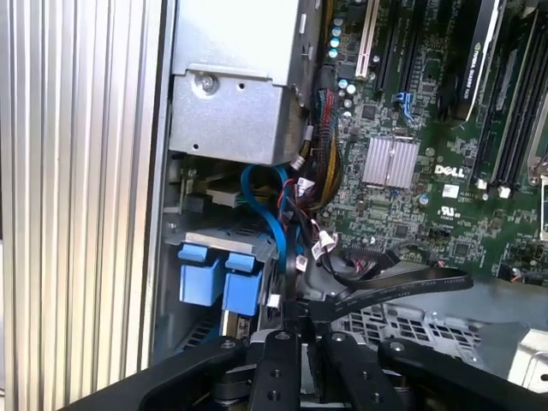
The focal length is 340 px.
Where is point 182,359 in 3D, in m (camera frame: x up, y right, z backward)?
(-0.044, -0.027, -0.099)

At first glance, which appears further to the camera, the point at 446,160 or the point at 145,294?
the point at 446,160

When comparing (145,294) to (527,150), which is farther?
(527,150)

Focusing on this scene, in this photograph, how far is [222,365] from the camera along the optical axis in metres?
0.101

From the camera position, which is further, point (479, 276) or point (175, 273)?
point (479, 276)

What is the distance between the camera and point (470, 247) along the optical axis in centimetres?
31.8

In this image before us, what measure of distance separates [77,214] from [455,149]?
0.417 meters

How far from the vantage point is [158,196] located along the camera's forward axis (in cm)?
19.9

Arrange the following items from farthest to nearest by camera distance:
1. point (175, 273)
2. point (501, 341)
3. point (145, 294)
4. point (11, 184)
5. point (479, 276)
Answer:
point (11, 184), point (479, 276), point (501, 341), point (175, 273), point (145, 294)

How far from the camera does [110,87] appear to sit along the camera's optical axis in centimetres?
37.2

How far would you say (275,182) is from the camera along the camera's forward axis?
0.894ft

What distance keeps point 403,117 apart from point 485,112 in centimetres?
6.8

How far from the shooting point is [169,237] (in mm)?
223

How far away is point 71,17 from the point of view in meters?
0.366

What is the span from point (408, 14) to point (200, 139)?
0.223 metres

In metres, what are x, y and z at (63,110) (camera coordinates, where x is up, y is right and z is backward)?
(0.114, -0.242, -0.384)

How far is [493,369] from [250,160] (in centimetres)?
25.8

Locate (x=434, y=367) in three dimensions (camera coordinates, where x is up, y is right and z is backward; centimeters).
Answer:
(-4.3, 4.4, -9.1)

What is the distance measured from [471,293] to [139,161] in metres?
0.379

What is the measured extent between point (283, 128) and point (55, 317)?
1.377 ft

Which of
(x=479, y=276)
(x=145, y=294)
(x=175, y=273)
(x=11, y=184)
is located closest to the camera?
(x=145, y=294)

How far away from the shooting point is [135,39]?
360mm

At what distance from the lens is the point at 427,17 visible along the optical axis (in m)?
0.287
